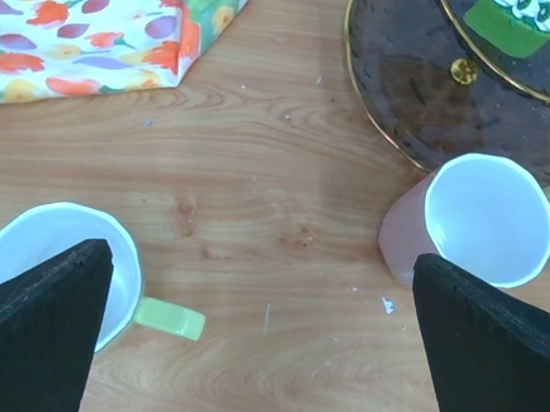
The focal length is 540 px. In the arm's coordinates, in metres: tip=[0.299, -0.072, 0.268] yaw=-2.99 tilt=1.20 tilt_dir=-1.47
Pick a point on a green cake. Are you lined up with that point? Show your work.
Green cake: at (514, 19)
Where the gripper would land if lowered vertically: (214, 330)
Gap right in the picture ≈ 0.164 m
Gap up in the picture ≈ 0.176 m
Picture right, in the arm's axes = (cos(yaw), sin(yaw)) = (cos(-2.99), sin(-2.99)) = (-0.989, -0.151)
Picture up, in the arm's axes = (-sin(yaw), cos(yaw)) = (0.151, -0.989)
Move = gap right × picture right + gap up × picture up = 0.164 × (-0.989, -0.151) + 0.176 × (0.151, -0.989) = (-0.136, -0.199) m
Goal = tip + move = (0.299, -0.072) + (-0.136, -0.199) = (0.163, -0.271) m
Length of the move = √((-0.136)² + (-0.199)²) = 0.241 m
Lined up (within 0.02 m)? 0.241 ≥ 0.02, so no
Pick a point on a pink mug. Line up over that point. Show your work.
Pink mug: at (474, 216)
Where the gripper would land if lowered vertically: (214, 330)
Gap right in the picture ≈ 0.166 m
Gap up in the picture ≈ 0.074 m
Picture right, in the arm's axes = (cos(yaw), sin(yaw)) = (cos(-2.99), sin(-2.99)) = (-0.989, -0.151)
Picture up, in the arm's axes = (-sin(yaw), cos(yaw)) = (0.151, -0.989)
Move = gap right × picture right + gap up × picture up = 0.166 × (-0.989, -0.151) + 0.074 × (0.151, -0.989) = (-0.153, -0.098) m
Goal = tip + move = (0.299, -0.072) + (-0.153, -0.098) = (0.146, -0.170) m
Length of the move = √((-0.153)² + (-0.098)²) = 0.182 m
Lined up to begin with (within 0.02 m)? 0.182 ≥ 0.02, so no
